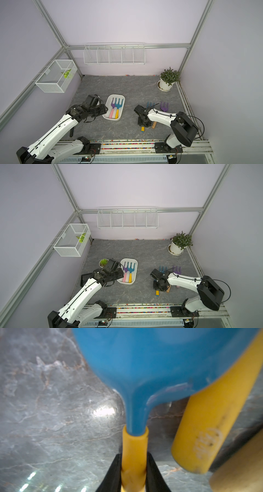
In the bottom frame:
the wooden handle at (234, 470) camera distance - 3 inches
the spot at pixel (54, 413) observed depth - 3 inches
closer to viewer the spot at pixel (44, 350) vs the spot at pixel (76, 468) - the spot at pixel (44, 350)
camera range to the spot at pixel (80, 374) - 3 inches
